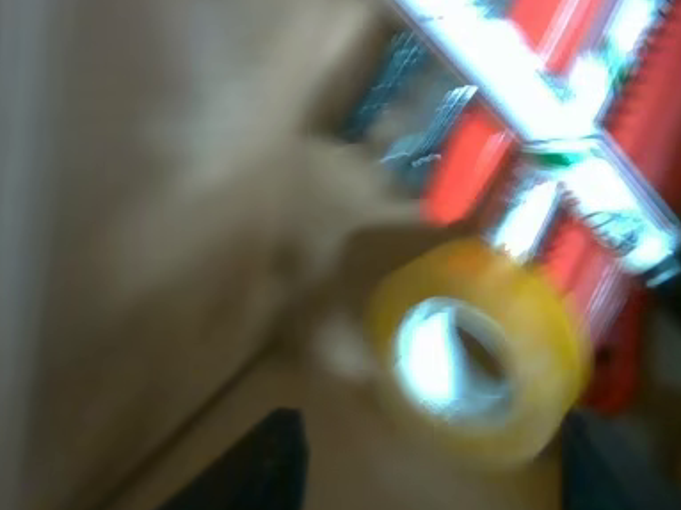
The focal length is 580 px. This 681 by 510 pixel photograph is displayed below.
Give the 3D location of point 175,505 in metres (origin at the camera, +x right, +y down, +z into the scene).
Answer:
(-0.018, 0.027, 0.067)

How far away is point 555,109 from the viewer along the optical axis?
0.118 meters

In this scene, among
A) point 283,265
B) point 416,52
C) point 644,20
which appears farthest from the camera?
point 283,265

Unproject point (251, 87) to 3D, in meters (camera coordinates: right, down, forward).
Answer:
(-0.024, -0.047, 0.166)

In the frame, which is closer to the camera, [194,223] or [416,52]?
[416,52]

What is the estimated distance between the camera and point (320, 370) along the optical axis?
18.2 cm

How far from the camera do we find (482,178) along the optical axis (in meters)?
0.143

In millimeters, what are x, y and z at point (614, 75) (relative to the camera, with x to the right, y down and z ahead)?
(65, -43, 129)

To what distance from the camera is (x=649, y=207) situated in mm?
122

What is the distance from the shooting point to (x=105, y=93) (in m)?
0.177

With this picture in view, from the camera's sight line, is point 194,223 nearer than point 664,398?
No

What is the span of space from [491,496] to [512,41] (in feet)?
0.359

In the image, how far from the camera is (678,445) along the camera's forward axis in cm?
15.4

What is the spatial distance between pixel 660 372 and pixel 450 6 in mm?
116

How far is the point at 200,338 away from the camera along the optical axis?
188 mm

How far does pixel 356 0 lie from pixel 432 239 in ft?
0.222

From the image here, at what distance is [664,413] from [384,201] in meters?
0.101

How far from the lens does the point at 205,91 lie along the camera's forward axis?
0.556 feet

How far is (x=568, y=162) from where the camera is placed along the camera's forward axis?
0.120m

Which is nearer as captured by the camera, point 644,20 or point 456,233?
point 644,20

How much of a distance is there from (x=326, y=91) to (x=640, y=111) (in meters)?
0.083

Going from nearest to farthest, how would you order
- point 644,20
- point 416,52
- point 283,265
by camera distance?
point 644,20, point 416,52, point 283,265

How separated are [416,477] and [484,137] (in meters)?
0.087
